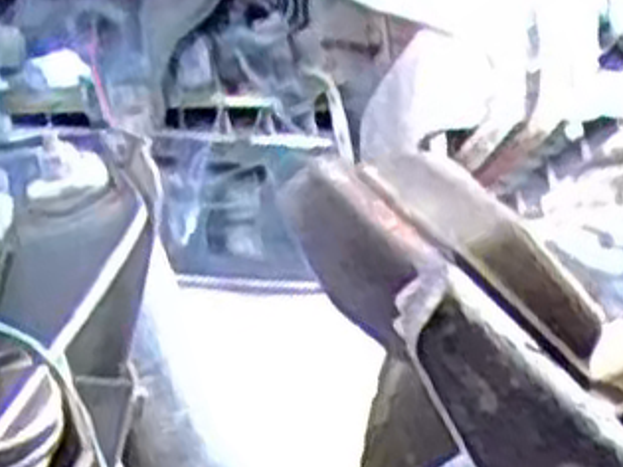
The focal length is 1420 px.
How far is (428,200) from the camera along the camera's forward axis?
0.29 metres

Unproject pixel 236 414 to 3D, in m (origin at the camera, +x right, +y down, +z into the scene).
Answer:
(-0.083, 0.201, 1.600)

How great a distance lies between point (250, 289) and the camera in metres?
1.51

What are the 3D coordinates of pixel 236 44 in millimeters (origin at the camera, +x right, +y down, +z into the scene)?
(-73, -184, 1392)

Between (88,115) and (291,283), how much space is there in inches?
11.20

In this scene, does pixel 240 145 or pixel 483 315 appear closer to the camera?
pixel 483 315

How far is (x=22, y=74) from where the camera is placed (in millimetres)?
1322

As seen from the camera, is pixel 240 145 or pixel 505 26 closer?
pixel 505 26

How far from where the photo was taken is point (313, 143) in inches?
58.00

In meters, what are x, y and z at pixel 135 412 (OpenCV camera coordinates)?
(-0.084, 0.086, 0.698)

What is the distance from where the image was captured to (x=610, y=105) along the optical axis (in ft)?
3.85

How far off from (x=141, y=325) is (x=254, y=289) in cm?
81.7

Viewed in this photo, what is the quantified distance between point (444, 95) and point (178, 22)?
31.2 centimetres

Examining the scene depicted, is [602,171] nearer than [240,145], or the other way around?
[602,171]

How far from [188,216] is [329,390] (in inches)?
12.05

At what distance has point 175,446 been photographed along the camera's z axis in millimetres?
741

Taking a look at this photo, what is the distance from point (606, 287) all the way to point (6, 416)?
338 mm

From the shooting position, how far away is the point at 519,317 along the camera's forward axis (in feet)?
0.88

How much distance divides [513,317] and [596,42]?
93.4cm

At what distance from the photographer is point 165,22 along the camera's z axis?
1.34 m

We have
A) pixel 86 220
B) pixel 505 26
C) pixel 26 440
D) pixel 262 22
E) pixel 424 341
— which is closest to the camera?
pixel 424 341

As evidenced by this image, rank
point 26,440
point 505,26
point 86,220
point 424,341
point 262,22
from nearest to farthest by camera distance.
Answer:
point 424,341, point 26,440, point 86,220, point 505,26, point 262,22

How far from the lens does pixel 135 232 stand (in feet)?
2.18
